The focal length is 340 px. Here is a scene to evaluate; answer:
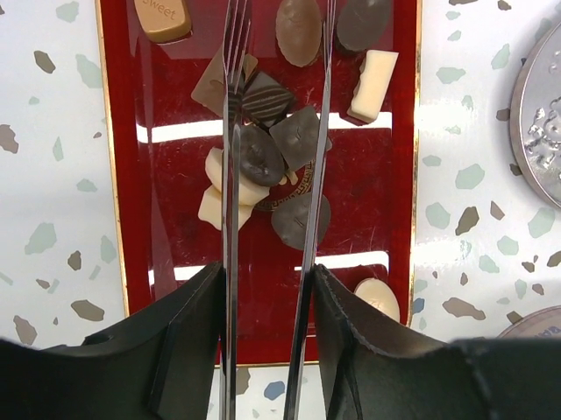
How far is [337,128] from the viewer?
20.2 centimetres

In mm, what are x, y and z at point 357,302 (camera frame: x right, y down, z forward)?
(21, 26, 99)

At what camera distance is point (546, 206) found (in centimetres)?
21.7

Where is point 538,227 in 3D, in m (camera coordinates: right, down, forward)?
(0.164, 0.010, 0.219)

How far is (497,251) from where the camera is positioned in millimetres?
220

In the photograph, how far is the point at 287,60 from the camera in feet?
0.604

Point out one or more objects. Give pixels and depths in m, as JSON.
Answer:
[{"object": "red tray", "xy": [131, 174], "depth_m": 0.195}, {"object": "dark ridged chocolate", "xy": [265, 95], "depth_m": 0.183}]

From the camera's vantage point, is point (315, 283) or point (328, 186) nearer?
point (315, 283)

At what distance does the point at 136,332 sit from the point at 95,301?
16.7 centimetres

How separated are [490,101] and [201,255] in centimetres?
20.0

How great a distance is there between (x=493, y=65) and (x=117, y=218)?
236mm

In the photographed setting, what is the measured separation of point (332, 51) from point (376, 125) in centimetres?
5.0

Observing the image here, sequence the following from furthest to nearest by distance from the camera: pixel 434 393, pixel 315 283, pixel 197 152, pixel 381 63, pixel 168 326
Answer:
pixel 197 152, pixel 381 63, pixel 315 283, pixel 168 326, pixel 434 393

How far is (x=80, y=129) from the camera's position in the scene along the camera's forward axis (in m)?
0.199

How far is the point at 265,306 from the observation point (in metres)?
0.217

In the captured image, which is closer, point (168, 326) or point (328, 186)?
point (168, 326)

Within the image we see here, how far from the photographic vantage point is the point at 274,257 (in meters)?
0.212

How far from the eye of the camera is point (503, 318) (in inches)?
8.96
